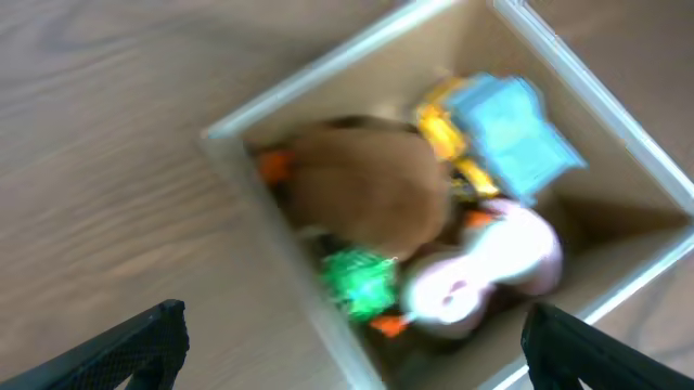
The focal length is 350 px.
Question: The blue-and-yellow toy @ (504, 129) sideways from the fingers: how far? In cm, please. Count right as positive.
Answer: 9.4

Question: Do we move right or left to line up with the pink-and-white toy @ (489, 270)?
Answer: right

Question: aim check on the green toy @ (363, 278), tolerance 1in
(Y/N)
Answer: N

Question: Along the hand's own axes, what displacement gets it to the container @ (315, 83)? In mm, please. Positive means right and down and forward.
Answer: -20, -41, 141

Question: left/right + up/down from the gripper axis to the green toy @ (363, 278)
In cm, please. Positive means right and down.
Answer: 0.9, 7.9

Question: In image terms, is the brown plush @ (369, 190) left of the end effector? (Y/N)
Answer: N

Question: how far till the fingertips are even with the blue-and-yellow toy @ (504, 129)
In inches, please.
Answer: 5.4

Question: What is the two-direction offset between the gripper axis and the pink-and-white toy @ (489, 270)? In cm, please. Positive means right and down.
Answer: 8.4, 6.1

